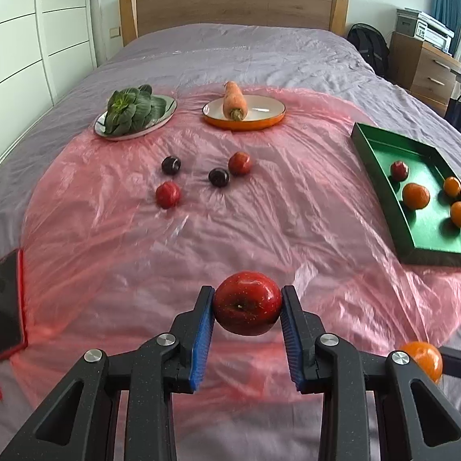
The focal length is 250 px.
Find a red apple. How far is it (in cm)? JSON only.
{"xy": [246, 308], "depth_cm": 9.9}
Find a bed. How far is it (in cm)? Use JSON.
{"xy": [245, 52], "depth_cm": 88.4}
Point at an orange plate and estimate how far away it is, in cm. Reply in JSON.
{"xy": [268, 114], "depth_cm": 46.8}
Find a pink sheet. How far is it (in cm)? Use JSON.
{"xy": [245, 224], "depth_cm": 27.9}
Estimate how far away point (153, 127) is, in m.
0.426
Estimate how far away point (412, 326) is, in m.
0.194
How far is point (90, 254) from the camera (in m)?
0.242
